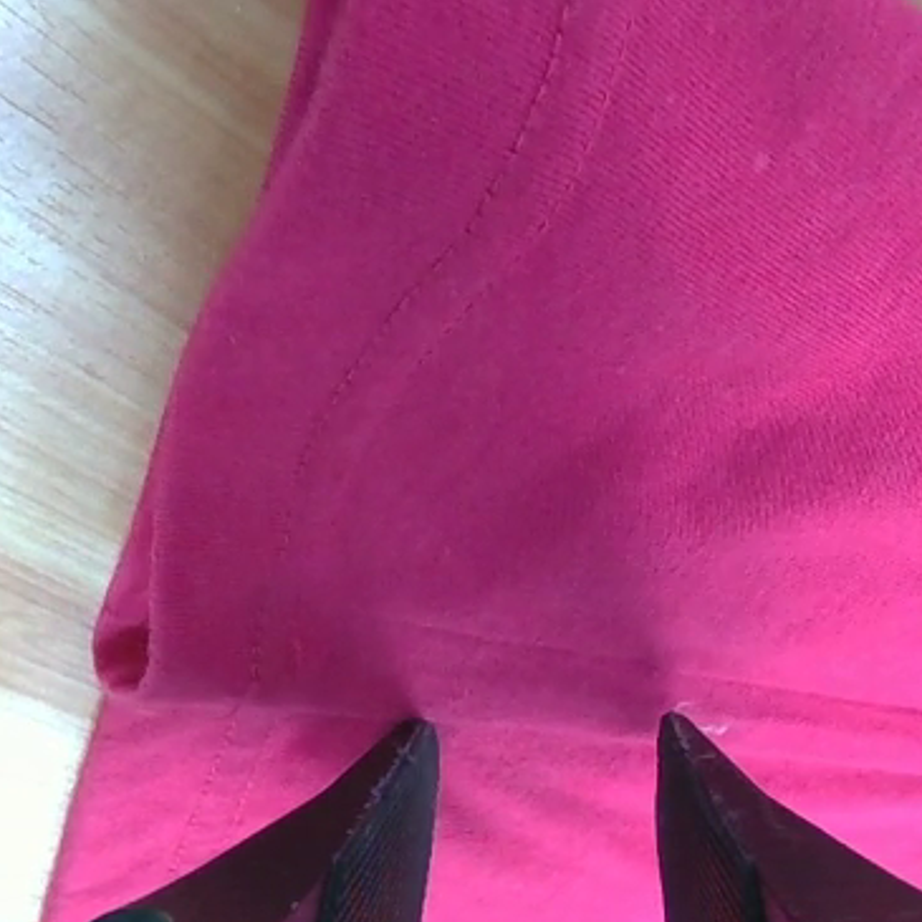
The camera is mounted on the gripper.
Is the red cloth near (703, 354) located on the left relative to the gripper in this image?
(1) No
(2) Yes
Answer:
1
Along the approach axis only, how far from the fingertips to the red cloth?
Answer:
1.7 cm
